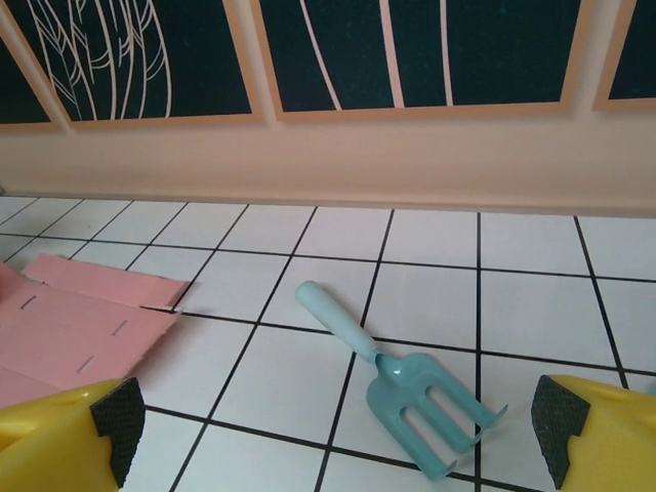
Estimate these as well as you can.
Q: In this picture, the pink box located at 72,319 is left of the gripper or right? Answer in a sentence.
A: Aligning the TCP with the pink box located at 72,319 requires a shift to the left.
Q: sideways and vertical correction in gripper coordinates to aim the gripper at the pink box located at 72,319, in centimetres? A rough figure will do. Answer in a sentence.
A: To center the pink box located at 72,319 on the tool axis, the gripper moves 28 centimetres left and 19 centimetres down.
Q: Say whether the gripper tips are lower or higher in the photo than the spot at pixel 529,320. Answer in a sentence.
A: The gripper tips are lower in the photo.
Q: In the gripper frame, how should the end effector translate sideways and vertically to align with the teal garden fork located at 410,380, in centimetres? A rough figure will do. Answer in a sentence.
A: Aligning the claw with the teal garden fork located at 410,380 in the gripper's frame takes 6 centimetres right and 15 centimetres down.
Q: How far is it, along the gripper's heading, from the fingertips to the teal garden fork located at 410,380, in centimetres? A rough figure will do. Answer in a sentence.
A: Along where the gripper points, the separation between its tips and the teal garden fork located at 410,380 is 16 centimetres.
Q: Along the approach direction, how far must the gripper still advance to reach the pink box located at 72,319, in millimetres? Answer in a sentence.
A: The approach depth from the fingertips to the pink box located at 72,319 is about 284 millimetres.
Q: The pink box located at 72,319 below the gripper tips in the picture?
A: No.
